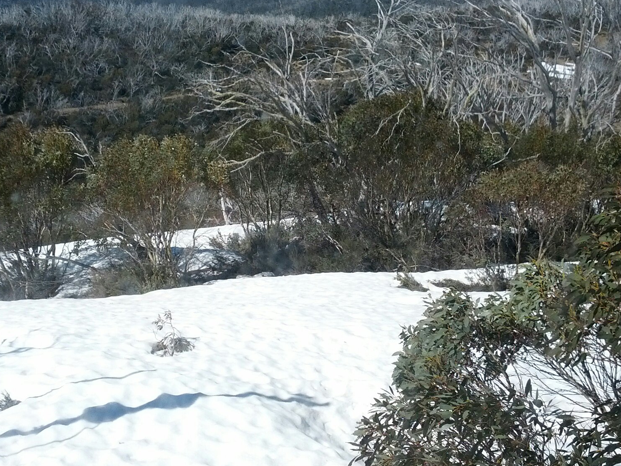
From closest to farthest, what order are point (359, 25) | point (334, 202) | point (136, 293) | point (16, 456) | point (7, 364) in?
point (16, 456)
point (7, 364)
point (136, 293)
point (334, 202)
point (359, 25)

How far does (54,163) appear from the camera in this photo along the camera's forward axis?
33.9 ft

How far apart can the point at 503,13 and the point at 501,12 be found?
0.14m

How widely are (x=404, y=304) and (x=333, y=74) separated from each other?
7.77 m

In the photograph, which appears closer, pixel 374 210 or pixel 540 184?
pixel 540 184

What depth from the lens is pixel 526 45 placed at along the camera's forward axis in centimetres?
1459

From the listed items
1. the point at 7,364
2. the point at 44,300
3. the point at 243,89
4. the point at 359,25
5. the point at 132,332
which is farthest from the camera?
the point at 359,25

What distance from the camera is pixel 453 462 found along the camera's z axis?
291 centimetres

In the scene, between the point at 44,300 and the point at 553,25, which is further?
the point at 553,25

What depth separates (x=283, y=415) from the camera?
16.5 ft

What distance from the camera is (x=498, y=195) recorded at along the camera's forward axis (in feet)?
32.9

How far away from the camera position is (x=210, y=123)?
2675 cm

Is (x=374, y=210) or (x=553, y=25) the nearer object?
(x=374, y=210)

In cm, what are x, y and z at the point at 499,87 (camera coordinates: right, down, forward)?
(529, -407, 1889)

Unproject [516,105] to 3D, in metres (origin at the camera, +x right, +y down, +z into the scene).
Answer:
(5.96, -3.70, 19.64)

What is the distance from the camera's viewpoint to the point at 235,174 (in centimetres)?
1298

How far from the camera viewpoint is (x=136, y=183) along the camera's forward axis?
10.2 meters

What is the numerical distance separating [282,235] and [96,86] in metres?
20.2

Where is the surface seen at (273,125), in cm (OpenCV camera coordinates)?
(-74, -216, 1337)

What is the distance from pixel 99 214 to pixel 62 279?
1268mm

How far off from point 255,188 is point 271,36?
22.2 metres

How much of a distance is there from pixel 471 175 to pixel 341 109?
11531 millimetres

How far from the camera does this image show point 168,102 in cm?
2853
